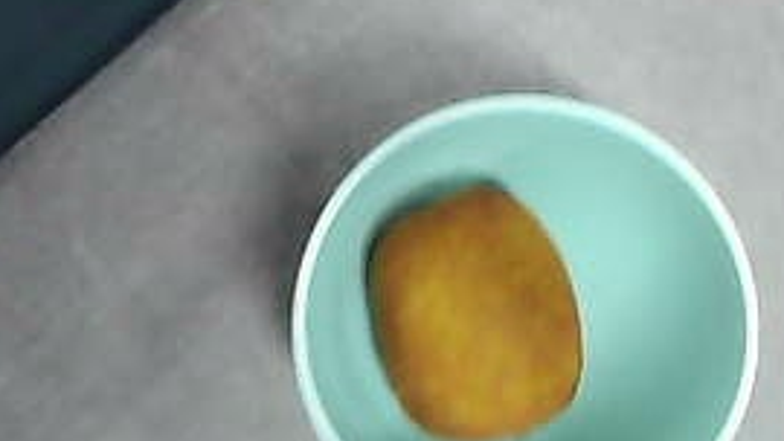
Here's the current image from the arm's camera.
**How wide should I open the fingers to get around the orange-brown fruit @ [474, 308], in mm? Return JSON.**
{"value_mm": 55}

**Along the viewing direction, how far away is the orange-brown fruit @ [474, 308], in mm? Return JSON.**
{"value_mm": 349}

